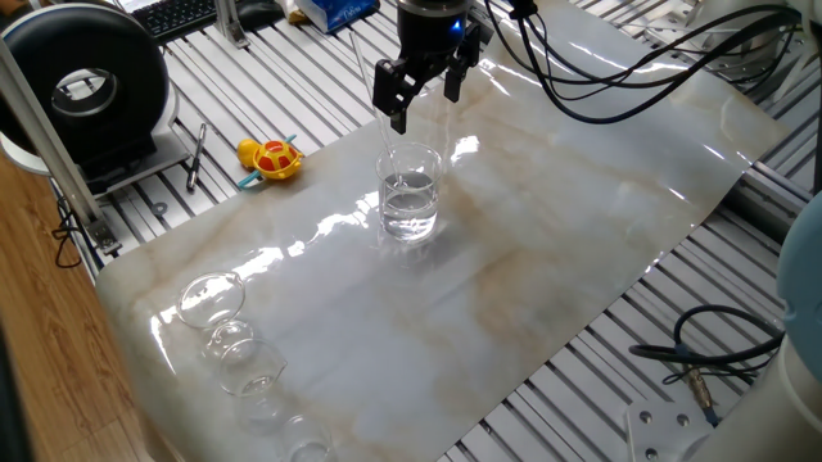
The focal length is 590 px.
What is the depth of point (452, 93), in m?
0.753
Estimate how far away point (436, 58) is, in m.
0.672
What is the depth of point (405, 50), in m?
0.646
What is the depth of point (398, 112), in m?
0.694
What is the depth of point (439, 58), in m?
0.676
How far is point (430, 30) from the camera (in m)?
0.612
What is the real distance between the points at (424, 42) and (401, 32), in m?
0.031
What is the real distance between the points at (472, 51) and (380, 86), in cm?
13.1
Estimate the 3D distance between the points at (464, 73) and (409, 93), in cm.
9.4
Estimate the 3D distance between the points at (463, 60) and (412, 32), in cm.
12.4
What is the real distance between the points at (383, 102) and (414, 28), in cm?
9.2
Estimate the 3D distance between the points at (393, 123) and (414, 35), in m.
0.118
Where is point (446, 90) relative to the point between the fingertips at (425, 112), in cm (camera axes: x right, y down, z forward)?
2.7, -3.1, 1.5
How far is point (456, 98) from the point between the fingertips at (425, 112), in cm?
4.4
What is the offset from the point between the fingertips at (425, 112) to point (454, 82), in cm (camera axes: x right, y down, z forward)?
3.5, -3.6, -0.5
